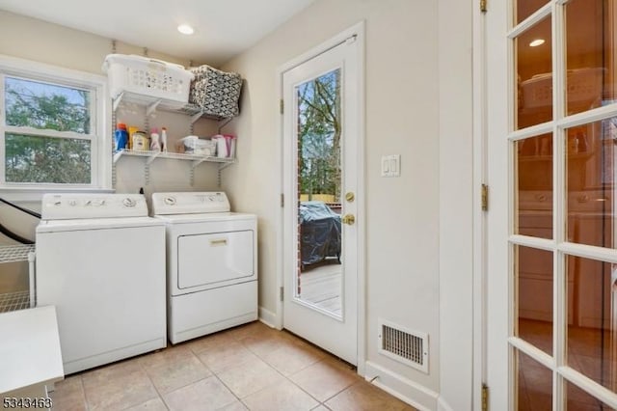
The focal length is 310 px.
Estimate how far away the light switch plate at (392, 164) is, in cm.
170.7
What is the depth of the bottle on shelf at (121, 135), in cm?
258.4
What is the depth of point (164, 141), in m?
2.75
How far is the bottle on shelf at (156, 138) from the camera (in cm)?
271.2
